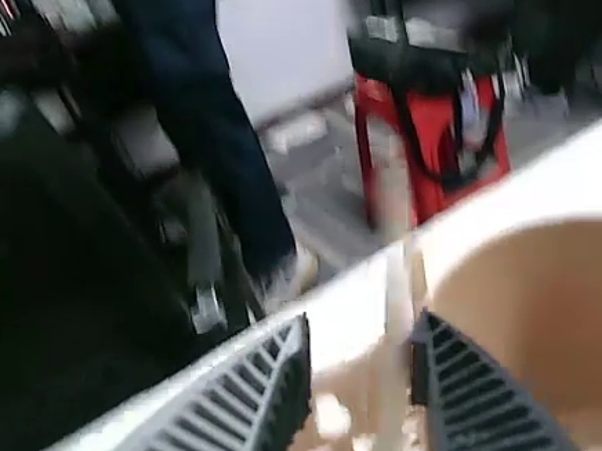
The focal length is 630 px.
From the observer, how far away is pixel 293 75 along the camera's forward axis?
2215 mm

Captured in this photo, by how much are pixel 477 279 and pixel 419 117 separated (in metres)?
1.21

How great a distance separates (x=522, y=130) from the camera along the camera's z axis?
1.91m

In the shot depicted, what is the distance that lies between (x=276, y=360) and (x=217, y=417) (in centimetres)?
1.7

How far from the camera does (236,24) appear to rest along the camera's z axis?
2.04 meters

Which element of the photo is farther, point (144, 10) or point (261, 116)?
point (261, 116)

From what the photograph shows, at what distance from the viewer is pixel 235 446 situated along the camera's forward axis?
9.1 centimetres

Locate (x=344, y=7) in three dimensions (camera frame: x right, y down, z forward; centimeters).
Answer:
(15.0, -75.3, 214.0)

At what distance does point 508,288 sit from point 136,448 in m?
0.12

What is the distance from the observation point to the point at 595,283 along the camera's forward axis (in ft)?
0.55

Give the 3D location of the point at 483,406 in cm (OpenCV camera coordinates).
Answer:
(2.8, 2.8, 9.6)

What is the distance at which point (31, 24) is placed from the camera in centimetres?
102.4

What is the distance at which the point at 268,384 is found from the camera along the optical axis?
4.10 inches

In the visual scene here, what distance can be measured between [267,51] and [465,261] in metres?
2.06

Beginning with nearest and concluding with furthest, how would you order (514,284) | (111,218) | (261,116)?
1. (514,284)
2. (111,218)
3. (261,116)

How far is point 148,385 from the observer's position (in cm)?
68.6

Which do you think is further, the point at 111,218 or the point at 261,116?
the point at 261,116

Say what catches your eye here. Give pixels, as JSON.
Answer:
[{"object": "red box", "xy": [449, 151]}]
